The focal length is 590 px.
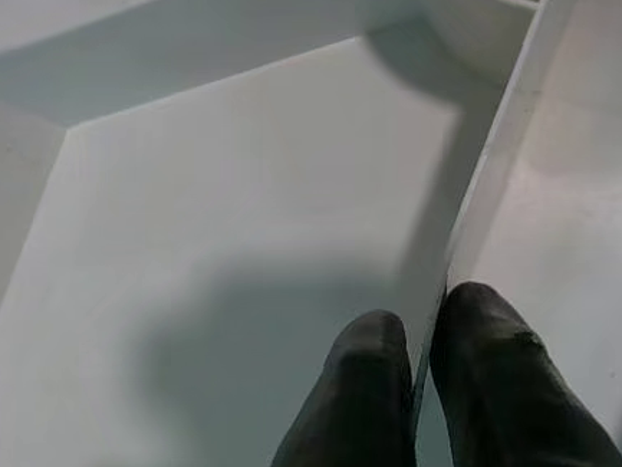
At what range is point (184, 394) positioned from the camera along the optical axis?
0.518ft

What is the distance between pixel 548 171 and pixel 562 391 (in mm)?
72

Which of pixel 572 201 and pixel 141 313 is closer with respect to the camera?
pixel 572 201

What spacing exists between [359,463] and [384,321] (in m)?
0.031

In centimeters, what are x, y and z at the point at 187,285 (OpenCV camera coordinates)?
(-3.5, 1.5, 16.7)

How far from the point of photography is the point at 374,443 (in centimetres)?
6.3

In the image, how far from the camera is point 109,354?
6.94 inches

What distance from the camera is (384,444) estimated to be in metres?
0.063

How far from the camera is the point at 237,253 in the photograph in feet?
0.531

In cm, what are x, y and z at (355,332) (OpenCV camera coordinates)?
(0.7, 1.5, 8.5)

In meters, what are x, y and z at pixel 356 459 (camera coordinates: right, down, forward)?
(0.005, 0.024, 0.061)

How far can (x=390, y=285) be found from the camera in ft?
0.458

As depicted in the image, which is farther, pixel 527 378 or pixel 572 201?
pixel 572 201

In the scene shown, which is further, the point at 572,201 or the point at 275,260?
the point at 275,260

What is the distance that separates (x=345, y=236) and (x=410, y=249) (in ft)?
0.058

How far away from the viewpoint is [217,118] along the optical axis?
0.179 m

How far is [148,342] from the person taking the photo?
16.9 cm

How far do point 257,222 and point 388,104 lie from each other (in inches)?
1.87

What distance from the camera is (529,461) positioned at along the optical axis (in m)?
0.060

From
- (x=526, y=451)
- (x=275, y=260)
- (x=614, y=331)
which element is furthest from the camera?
(x=275, y=260)

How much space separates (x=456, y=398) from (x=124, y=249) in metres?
0.133

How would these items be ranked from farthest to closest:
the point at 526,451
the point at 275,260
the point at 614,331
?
the point at 275,260, the point at 614,331, the point at 526,451

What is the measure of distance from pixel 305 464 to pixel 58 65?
0.162 metres
